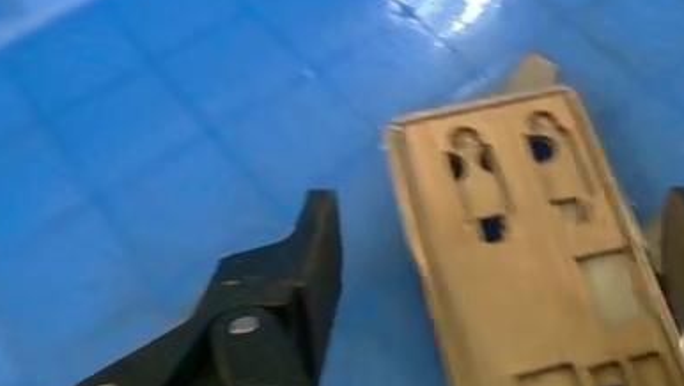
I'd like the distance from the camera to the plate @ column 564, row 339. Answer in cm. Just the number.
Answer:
14.2
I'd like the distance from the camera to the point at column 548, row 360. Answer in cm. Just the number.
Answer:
14.0
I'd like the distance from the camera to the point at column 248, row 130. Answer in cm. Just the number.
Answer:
19.3
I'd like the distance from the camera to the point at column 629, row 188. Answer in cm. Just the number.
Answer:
17.0
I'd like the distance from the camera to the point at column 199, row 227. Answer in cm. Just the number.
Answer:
18.0
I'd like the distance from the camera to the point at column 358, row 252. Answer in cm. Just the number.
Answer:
17.1
